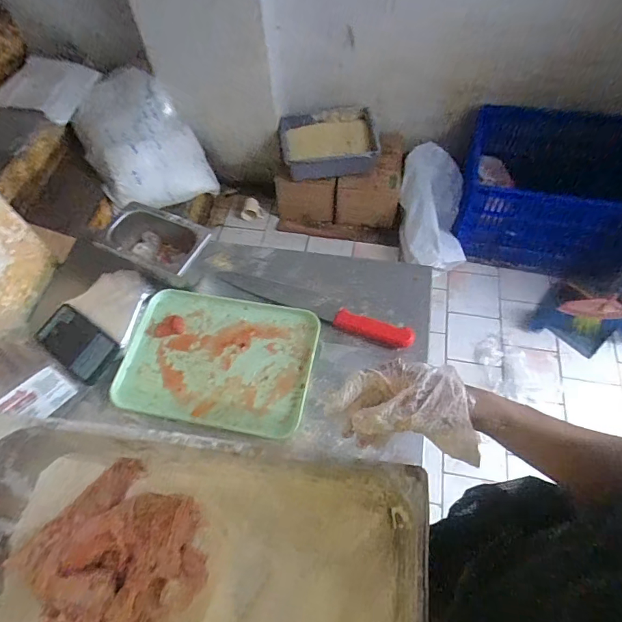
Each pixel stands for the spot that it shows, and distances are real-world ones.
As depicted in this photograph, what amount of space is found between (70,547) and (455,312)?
4.866ft

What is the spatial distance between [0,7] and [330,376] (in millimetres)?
2011

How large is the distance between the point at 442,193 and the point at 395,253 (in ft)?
1.023

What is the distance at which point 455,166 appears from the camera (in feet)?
5.648

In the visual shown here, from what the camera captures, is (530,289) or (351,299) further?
(530,289)

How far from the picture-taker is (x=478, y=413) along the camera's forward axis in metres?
0.418

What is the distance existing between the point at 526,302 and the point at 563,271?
185mm

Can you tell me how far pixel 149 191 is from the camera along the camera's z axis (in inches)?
66.06

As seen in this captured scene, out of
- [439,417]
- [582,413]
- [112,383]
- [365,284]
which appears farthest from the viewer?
[582,413]

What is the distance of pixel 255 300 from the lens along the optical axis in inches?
29.18

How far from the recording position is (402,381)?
0.432 meters

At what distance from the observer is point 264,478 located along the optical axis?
1.793 feet

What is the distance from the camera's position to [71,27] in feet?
5.282

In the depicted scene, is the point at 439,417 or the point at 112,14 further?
the point at 112,14

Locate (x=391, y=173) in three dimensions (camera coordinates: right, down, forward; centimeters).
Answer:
(32.4, -55.1, 167.5)

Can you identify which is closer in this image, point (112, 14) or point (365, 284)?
point (365, 284)

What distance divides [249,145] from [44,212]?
84.0 centimetres

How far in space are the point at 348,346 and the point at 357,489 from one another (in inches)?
8.81

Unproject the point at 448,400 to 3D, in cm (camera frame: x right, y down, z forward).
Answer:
(13.5, 8.8, 40.9)

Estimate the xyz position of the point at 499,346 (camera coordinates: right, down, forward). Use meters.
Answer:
(0.717, 0.136, 1.588)

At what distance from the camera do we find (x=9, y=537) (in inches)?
21.26

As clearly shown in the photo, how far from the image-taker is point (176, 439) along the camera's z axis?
49.1 cm

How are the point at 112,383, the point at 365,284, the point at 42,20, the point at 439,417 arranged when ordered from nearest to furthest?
the point at 439,417
the point at 112,383
the point at 365,284
the point at 42,20
